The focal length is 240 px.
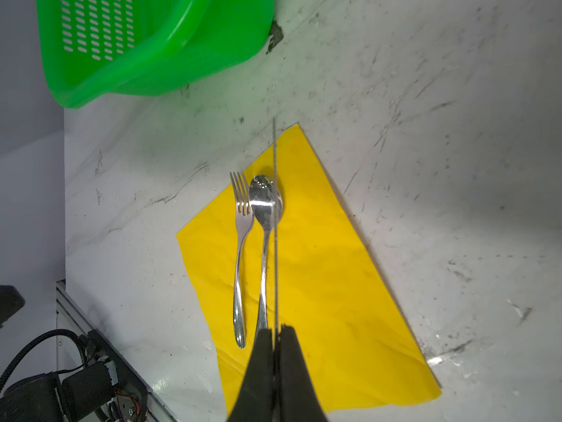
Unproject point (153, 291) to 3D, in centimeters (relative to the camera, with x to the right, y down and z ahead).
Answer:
(-18.0, 10.5, 33.0)

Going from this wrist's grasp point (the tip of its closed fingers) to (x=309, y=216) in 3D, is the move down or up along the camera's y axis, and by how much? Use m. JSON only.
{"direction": "up", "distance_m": 0.044}

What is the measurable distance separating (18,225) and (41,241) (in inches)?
2.07

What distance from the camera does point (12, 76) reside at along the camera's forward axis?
0.424 metres

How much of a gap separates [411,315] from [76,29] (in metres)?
0.406

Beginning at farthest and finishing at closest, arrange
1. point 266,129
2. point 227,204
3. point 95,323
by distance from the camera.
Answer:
point 95,323 > point 227,204 > point 266,129

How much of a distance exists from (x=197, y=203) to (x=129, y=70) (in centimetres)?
14.1

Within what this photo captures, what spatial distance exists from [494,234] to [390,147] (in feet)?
0.244

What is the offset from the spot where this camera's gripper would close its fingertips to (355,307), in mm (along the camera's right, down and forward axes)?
(58, 17, 81)

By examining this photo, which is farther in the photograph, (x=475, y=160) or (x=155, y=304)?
(x=155, y=304)

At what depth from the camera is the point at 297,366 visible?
73 millimetres

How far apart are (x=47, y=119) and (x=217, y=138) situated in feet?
1.642

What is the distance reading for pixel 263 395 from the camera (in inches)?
2.48

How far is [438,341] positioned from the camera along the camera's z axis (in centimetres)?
15.6

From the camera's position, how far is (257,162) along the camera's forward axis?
0.218 metres

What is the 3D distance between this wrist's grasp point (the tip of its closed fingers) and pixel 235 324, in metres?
0.162

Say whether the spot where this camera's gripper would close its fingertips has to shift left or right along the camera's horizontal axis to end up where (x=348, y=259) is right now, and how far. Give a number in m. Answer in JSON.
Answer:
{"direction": "right", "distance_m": 0.053}

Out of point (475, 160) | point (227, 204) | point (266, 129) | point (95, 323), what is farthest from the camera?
point (95, 323)

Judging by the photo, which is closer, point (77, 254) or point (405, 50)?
point (405, 50)

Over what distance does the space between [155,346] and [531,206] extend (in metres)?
0.418

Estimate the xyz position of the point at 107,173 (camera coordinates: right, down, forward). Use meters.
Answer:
(-0.290, -0.059, 0.385)

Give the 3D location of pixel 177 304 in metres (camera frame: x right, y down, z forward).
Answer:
(-0.133, 0.112, 0.303)

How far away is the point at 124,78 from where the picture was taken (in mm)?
161

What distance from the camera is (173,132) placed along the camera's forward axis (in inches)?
11.15

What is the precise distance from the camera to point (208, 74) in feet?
0.754

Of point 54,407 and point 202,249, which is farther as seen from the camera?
point 54,407

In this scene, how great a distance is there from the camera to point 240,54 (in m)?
0.196
